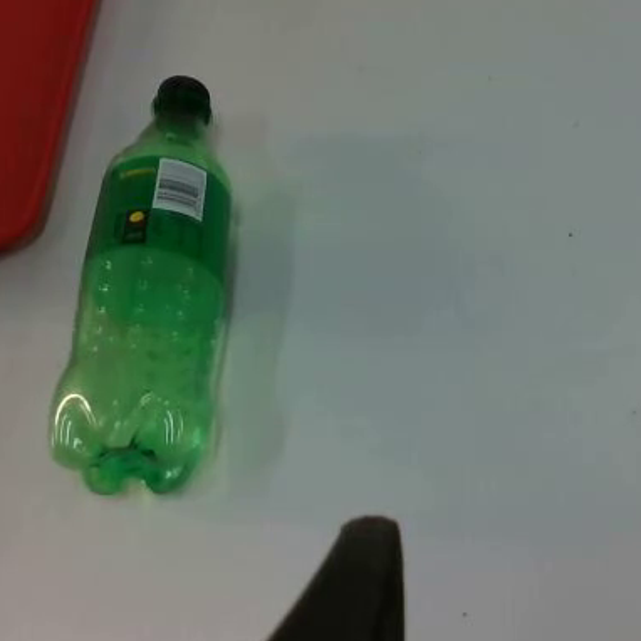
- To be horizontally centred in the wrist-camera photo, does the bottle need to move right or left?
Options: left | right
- right
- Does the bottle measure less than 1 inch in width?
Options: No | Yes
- No
